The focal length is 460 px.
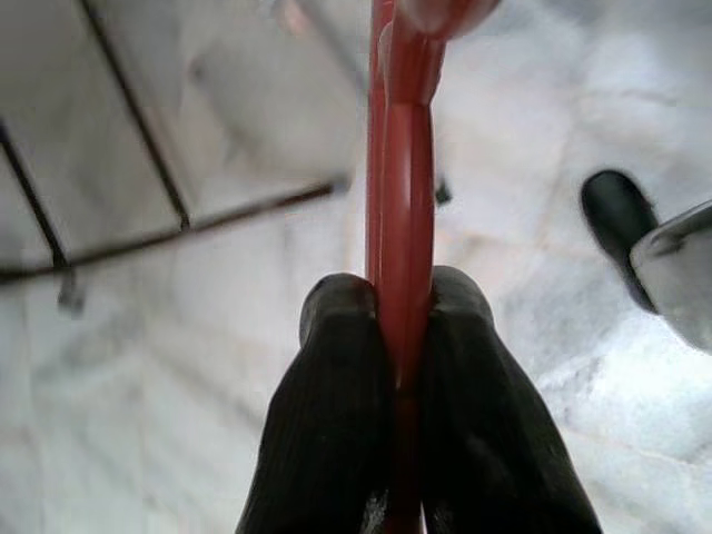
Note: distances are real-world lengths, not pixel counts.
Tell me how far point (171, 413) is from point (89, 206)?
42.7 cm

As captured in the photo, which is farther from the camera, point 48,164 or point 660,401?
point 48,164

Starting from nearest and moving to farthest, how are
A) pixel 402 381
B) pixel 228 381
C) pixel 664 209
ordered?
pixel 402 381, pixel 664 209, pixel 228 381

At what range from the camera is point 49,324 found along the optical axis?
36.16 inches

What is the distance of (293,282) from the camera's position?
739 mm

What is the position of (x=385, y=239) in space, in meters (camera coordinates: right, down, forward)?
(0.004, -0.005, 0.072)

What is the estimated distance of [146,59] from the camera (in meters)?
0.782

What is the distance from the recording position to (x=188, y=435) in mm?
870

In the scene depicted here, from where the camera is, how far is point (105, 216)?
844 mm

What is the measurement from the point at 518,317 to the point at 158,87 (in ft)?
2.320

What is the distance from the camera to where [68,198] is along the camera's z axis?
0.864 metres

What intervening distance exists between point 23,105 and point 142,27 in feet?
1.011

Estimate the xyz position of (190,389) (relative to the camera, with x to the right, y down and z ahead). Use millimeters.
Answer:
(-321, 230, 849)

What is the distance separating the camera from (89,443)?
95.3cm

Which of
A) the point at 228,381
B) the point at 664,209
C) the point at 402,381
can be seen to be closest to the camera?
the point at 402,381

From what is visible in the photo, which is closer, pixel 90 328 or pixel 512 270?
pixel 512 270

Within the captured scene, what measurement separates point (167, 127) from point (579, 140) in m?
0.656

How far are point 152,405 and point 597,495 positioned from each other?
2.579 ft

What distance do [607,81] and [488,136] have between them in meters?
0.149

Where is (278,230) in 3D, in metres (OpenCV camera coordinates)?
(-0.132, -0.060, 0.726)

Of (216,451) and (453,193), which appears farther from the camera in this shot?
(216,451)

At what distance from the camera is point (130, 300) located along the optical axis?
852 mm

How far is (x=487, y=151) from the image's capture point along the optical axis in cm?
59.8
